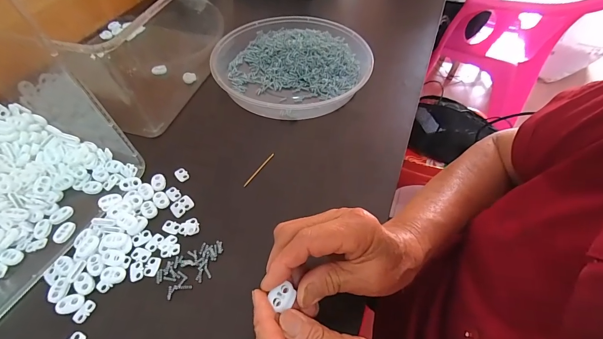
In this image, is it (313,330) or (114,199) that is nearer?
(313,330)

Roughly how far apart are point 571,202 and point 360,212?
14.2cm

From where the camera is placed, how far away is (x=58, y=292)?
0.275 m

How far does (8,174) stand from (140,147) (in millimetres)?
131

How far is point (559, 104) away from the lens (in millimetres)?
274

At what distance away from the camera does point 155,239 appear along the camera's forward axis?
0.311 meters

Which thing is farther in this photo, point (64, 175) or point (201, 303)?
point (64, 175)

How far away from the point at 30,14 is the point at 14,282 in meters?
0.428

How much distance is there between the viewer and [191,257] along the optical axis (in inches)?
11.75

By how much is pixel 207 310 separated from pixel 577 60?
213.6 cm

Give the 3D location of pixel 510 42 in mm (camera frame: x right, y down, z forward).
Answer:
(910, -555, 1345)

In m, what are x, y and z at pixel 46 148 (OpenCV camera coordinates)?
(-0.294, -0.025, 0.344)

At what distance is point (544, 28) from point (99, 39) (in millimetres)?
1476

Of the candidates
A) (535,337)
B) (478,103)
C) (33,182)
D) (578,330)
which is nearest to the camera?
(578,330)

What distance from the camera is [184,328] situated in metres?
0.261

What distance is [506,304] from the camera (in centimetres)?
23.3

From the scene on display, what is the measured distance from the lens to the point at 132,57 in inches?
19.25

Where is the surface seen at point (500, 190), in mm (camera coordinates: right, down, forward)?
(197, 21, 305)

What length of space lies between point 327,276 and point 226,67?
1.266ft

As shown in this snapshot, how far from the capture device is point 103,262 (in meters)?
0.289

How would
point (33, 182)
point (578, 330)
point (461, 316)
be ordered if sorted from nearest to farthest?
point (578, 330) → point (461, 316) → point (33, 182)

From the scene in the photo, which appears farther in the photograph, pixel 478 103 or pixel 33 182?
pixel 478 103

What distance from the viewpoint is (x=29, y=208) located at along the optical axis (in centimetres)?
31.6
